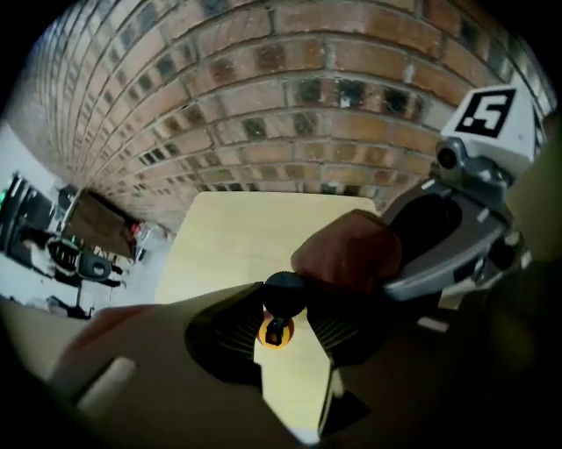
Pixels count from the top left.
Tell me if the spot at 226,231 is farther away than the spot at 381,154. Yes
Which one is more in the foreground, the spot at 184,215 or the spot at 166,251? The spot at 184,215
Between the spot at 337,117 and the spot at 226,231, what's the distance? 37.3 centimeters
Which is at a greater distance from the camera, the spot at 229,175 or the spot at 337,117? The spot at 229,175
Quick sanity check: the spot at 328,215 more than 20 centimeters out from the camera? Yes
